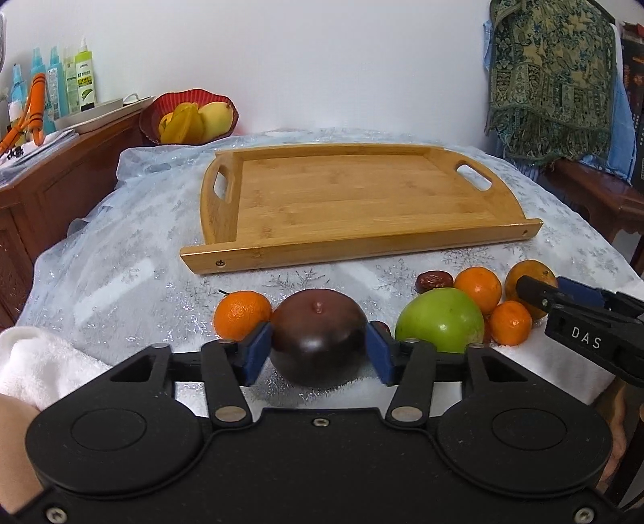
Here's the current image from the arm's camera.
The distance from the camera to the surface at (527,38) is 50.0 cm.
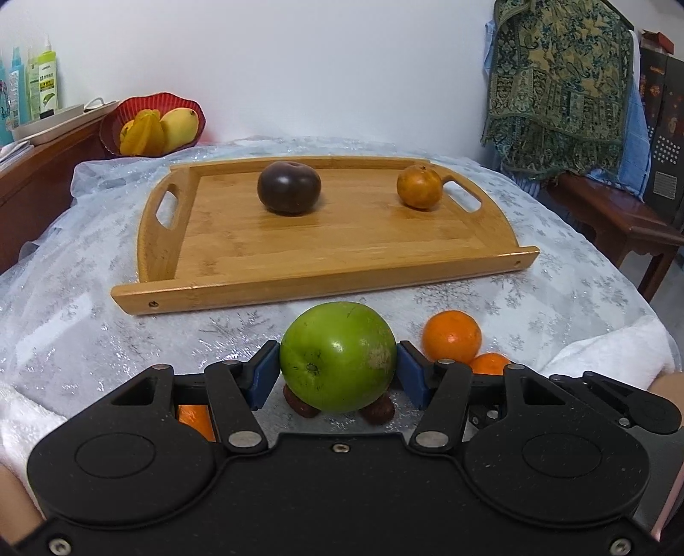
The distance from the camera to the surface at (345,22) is 55.8 cm.
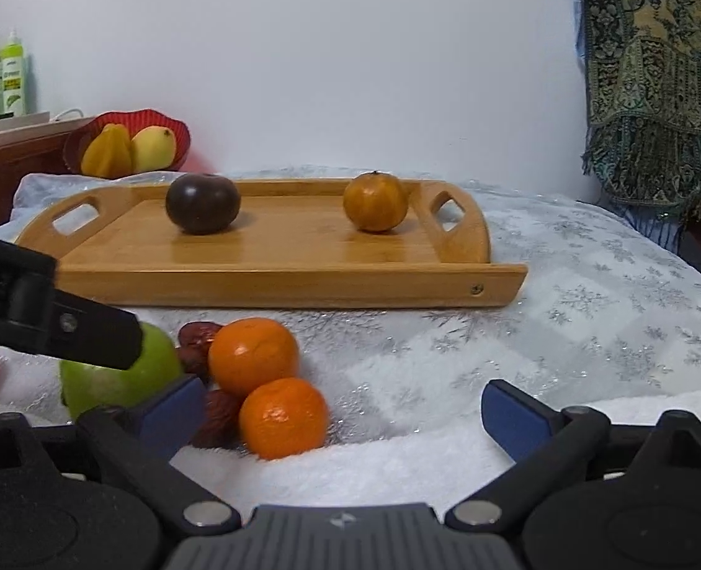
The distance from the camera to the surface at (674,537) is 4.4 cm.
